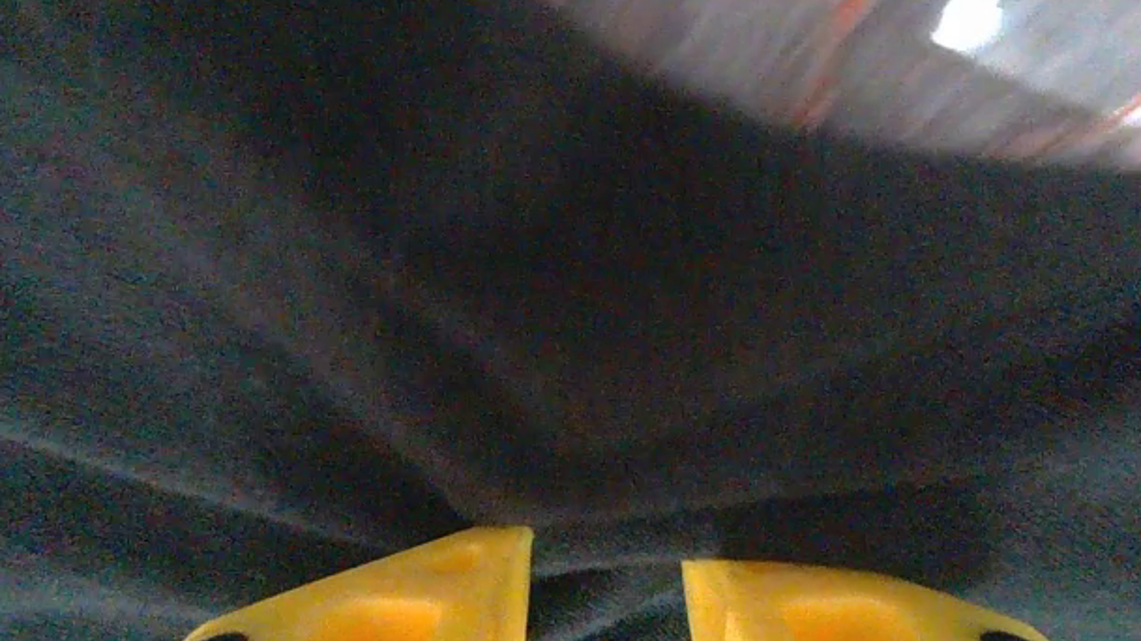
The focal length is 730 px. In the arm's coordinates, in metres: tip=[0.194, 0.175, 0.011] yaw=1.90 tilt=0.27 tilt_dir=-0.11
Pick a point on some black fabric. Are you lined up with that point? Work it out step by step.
Black fabric: pixel (377, 272)
Spot straight below the gripper: (610, 552)
Error right in the picture ≈ -0.027 m
Error up in the picture ≈ 0.036 m
Picture right, in the arm's axes = (cos(yaw), sin(yaw)) = (cos(1.90), sin(1.90)) = (-0.323, 0.946)
Picture up, in the arm's axes = (-sin(yaw), cos(yaw)) = (-0.946, -0.323)
Move = error right * picture right + error up * picture up = -0.027 * (-0.323, 0.946) + 0.036 * (-0.946, -0.323) = (-0.025, -0.037) m
Target = tip + move = (0.194, 0.175) + (-0.025, -0.037) = (0.169, 0.138) m
Length of the move = sqrt((-0.025)^2 + (-0.037)^2) = 0.045 m
Lined up (within 0.02 m)? 0.045 >= 0.02, so no
